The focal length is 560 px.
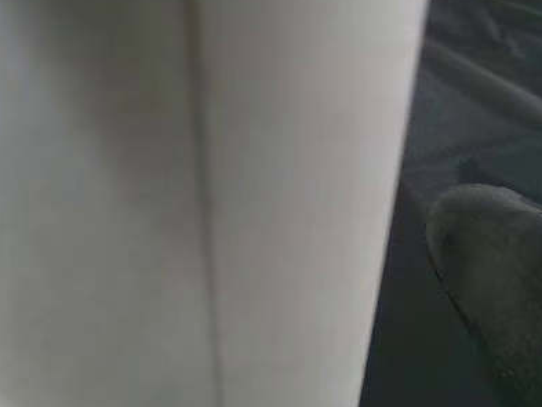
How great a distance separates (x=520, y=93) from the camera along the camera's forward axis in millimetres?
268

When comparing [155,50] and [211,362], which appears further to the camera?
[211,362]

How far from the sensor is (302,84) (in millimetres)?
69

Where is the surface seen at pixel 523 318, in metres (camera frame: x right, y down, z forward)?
(0.031, 0.014, 0.073)

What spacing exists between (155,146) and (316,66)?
46 mm

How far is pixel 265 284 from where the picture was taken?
63 millimetres

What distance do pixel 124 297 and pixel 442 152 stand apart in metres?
0.195

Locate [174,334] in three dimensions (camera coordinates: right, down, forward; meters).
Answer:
(-0.010, 0.013, 0.056)

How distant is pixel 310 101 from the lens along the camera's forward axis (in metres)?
0.083

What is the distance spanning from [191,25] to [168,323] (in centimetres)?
2.9

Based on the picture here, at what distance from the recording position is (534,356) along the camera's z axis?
0.229 ft

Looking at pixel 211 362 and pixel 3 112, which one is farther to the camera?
pixel 211 362

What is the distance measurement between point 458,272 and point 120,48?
0.064 metres

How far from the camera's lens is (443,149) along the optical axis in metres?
0.228

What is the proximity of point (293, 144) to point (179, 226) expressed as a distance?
0.082 feet

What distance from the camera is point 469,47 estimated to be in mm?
303

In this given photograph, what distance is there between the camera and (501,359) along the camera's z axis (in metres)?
0.074

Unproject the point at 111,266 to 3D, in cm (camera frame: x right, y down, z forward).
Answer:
(-1.4, 0.6, 4.9)

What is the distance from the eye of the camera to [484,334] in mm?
79

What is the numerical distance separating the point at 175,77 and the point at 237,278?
0.024m
